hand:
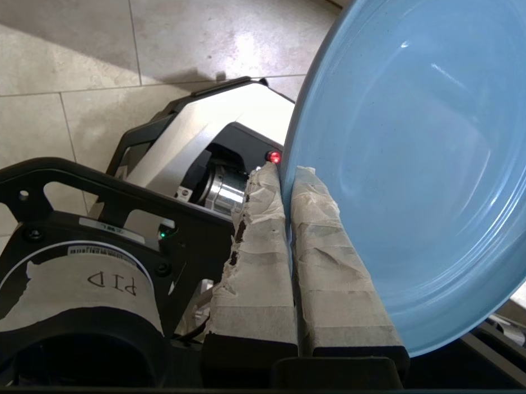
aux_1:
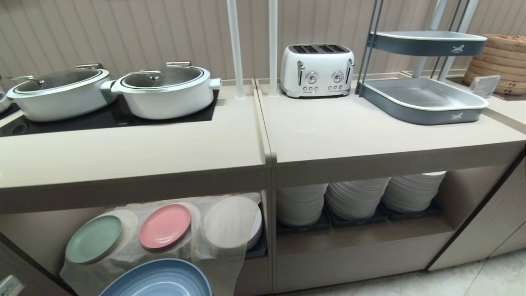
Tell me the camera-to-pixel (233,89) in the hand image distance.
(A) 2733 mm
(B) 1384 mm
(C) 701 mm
(C)
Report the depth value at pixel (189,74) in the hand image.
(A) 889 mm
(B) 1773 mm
(A)
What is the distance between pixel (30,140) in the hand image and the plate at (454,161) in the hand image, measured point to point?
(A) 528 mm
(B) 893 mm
(B)
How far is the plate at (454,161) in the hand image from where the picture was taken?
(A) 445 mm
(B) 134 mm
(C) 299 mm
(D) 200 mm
(D)
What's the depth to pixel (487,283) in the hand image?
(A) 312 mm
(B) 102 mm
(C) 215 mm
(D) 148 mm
(C)
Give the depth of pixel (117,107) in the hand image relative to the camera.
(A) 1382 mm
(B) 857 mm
(B)
